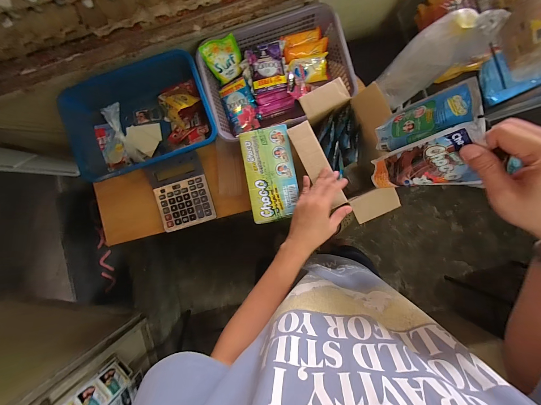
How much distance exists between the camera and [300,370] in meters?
0.246

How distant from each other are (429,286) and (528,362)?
1291 millimetres

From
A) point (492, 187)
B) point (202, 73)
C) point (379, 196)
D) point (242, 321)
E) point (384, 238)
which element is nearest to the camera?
point (492, 187)

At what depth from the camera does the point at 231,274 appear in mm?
1405

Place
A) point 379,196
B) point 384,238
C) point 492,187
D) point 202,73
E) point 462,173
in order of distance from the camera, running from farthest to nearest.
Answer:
point 384,238 → point 202,73 → point 379,196 → point 462,173 → point 492,187

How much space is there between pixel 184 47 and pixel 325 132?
0.399m

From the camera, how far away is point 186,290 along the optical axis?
1.342 metres

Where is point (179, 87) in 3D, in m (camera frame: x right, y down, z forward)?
(-0.246, -0.311, 0.626)

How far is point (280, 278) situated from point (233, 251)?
1044mm

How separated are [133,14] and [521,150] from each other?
27.51 inches

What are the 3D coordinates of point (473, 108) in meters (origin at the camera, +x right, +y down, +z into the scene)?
(0.209, -0.097, 0.239)

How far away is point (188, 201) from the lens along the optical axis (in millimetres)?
623

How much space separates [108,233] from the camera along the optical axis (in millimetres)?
642

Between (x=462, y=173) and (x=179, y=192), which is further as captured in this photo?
(x=179, y=192)

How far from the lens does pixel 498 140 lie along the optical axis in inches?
8.96

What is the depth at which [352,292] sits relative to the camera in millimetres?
410

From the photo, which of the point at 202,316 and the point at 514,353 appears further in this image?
the point at 202,316

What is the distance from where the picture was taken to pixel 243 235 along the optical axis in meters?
1.405

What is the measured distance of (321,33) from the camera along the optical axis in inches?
23.29

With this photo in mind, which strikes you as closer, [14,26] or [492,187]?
[492,187]

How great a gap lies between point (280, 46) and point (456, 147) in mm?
492

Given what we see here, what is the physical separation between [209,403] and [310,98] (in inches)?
20.46

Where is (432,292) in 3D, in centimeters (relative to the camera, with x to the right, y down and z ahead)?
(94.5, 52.9, 135.7)
